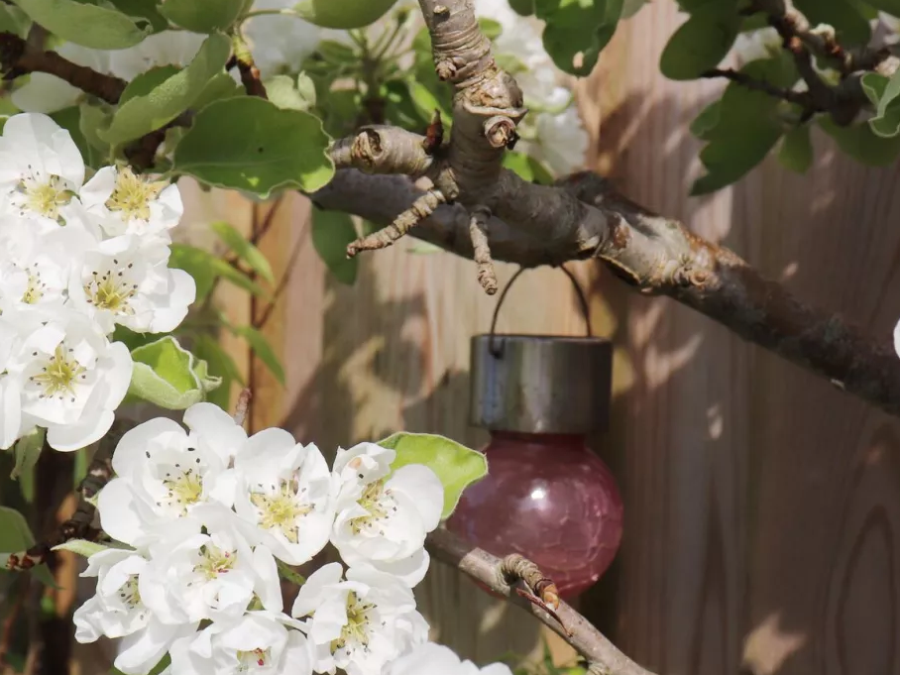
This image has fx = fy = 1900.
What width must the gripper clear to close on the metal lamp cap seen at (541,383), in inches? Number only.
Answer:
2.3
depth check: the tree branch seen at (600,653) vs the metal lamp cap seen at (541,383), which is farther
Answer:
metal lamp cap
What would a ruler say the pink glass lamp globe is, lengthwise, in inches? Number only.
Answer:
4.4
